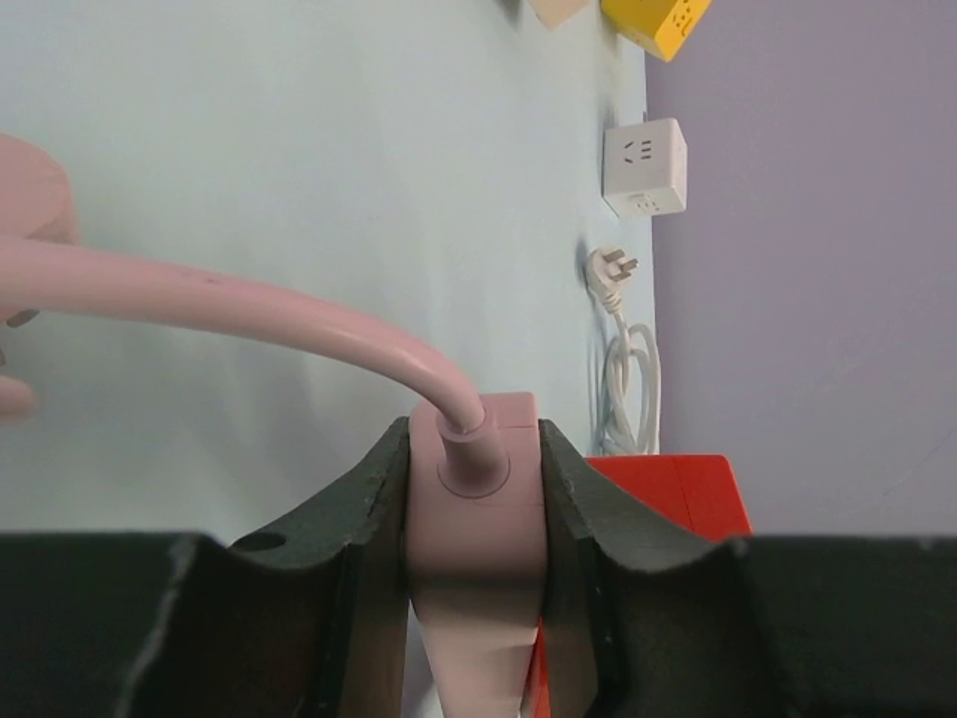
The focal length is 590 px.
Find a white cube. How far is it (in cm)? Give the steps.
Pixel: (646, 156)
Opposite edges: (645, 123), (645, 216)
Span in pixels = 216 - 123 = 93 px
Physical span ≈ 7.7 cm
Depth = focal length × physical span / span in pixels = 590 × 7.7 / 93 = 48.8 cm
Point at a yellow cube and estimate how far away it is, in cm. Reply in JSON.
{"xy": [660, 26], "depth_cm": 46.5}
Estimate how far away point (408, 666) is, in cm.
24.1
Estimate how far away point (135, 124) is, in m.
0.14
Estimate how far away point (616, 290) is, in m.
0.44
